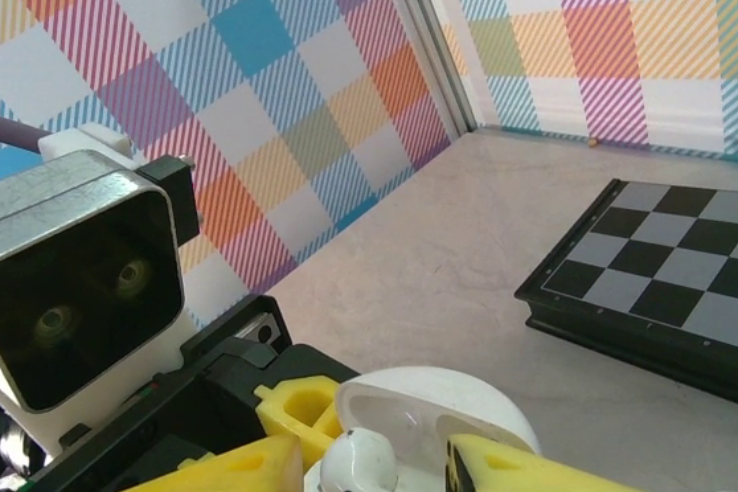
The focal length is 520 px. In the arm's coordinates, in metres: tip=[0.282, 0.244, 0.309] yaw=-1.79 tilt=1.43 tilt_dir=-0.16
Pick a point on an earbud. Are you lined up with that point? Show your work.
Earbud: pixel (367, 470)
Spot straight below the gripper: (389, 483)
Gap right in the image ≈ -0.004 m
Gap up in the image ≈ 0.003 m
Image right, in the arm's axes = (cos(yaw), sin(yaw)) = (cos(-1.79), sin(-1.79)) = (-0.217, -0.976)
Image up, in the arm's axes = (-sin(yaw), cos(yaw)) = (0.976, -0.217)
Move = gap right * image right + gap up * image up = -0.004 * (-0.217, -0.976) + 0.003 * (0.976, -0.217) = (0.004, 0.003) m
Goal = tip + move = (0.282, 0.244) + (0.004, 0.003) = (0.286, 0.247) m
Length of the move = sqrt(0.004^2 + 0.003^2) = 0.005 m
Lined up (within 0.02 m)? 0.005 < 0.02, so yes
